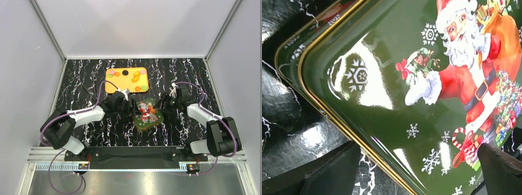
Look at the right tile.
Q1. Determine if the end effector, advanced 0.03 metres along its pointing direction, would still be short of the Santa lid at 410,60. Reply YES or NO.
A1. NO.

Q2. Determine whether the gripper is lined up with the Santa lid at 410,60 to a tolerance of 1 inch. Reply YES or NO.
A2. NO.

